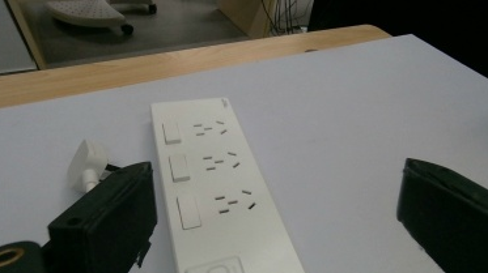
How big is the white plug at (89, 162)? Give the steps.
Real size ≈ 4.0 cm
Endpoints: (76, 189), (99, 144)
Size in the image = √((99 - 76)² + (189 - 144)²) = 51 px
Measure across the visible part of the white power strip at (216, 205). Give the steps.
Real size ≈ 8.4 cm
Endpoints: (168, 214), (271, 196)
Size in the image = √((271 - 168)² + (214 - 196)²) = 105 px
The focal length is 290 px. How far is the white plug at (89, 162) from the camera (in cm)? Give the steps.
Depth = focal length × real size / size in the image = 290 × 4.0 / 51 = 22.7 cm
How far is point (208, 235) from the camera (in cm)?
20.8
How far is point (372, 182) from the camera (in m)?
0.302
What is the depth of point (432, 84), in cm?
47.0
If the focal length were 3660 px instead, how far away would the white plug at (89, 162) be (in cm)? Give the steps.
Depth = focal length × real size / size in the image = 3660 × 4.0 / 51 = 287.1 cm
